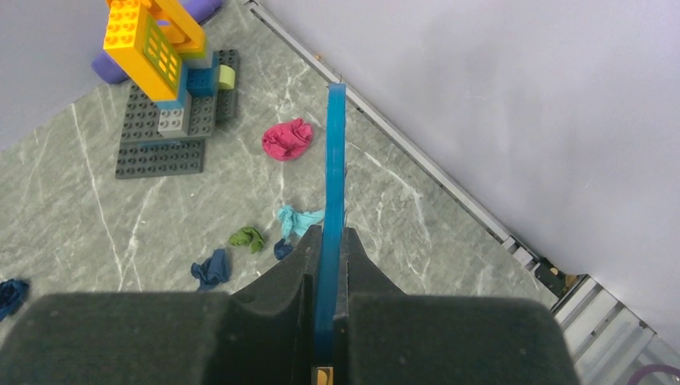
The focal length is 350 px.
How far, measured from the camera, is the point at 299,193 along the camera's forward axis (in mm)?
491

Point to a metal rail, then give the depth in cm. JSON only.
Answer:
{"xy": [445, 180], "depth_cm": 49.0}

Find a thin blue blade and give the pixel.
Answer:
(335, 143)

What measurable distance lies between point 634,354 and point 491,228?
8.23 inches

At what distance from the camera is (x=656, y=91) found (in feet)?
0.722

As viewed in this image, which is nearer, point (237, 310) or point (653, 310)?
point (237, 310)

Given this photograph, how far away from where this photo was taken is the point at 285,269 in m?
0.095

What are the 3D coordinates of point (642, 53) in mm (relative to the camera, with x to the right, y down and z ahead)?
(182, -84, 211)

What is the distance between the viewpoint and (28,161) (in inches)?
20.95

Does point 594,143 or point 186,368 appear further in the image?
point 594,143

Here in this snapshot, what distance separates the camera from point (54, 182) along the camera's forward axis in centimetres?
51.8

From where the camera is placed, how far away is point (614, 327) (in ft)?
1.354

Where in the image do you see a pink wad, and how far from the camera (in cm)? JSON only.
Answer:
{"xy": [285, 138], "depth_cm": 48.8}

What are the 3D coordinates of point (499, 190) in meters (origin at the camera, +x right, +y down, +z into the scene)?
(0.197, 0.000, 0.447)

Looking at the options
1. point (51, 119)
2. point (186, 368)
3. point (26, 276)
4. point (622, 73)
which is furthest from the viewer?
point (51, 119)

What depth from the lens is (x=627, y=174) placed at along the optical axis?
27.9 centimetres

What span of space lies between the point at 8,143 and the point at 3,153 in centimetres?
1.6

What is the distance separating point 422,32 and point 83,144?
1.735 ft

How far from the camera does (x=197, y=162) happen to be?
0.505m

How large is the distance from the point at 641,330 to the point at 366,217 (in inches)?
13.95
